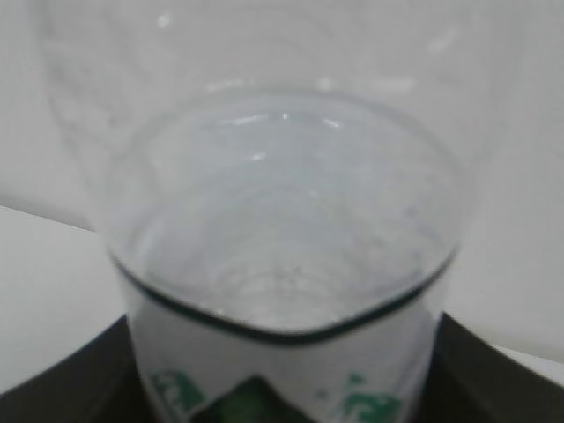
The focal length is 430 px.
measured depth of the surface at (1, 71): 41 cm
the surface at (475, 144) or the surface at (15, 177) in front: the surface at (475, 144)
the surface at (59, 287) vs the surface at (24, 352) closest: the surface at (24, 352)
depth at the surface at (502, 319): 38 cm
